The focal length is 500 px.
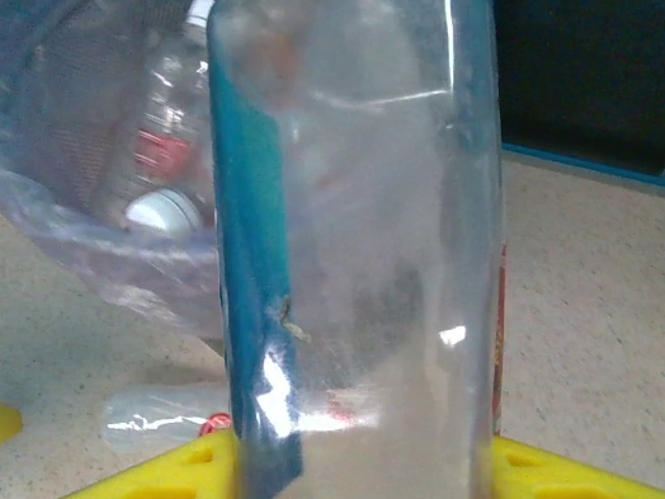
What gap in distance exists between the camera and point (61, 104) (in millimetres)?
314

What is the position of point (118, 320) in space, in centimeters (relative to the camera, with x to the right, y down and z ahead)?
(-22.1, 7.4, 52.0)

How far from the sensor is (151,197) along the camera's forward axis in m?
0.24

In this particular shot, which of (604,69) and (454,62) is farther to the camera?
(604,69)

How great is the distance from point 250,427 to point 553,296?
460 mm

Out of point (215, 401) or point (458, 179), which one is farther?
point (215, 401)

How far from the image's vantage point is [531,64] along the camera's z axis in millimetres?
508

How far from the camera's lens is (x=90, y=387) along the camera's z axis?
19.06 inches

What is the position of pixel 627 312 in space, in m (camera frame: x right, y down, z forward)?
(0.282, 0.060, 0.456)

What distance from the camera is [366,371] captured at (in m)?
0.07

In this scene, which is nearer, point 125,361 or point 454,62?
point 454,62

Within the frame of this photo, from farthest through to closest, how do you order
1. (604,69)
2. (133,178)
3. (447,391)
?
1. (604,69)
2. (133,178)
3. (447,391)

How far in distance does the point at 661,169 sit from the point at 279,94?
59.3cm

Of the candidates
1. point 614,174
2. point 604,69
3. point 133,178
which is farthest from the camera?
point 614,174

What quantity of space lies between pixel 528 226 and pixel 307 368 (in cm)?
49.6

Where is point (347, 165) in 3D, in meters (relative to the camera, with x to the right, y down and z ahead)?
(0.002, -0.013, 0.080)

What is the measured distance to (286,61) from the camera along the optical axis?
0.281 feet

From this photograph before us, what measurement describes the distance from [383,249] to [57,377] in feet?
1.69

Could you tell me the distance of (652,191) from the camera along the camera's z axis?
53.2 cm

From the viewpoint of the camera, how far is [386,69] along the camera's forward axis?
8.2cm

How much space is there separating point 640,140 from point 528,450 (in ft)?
1.83

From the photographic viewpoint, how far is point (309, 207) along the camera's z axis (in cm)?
8.0
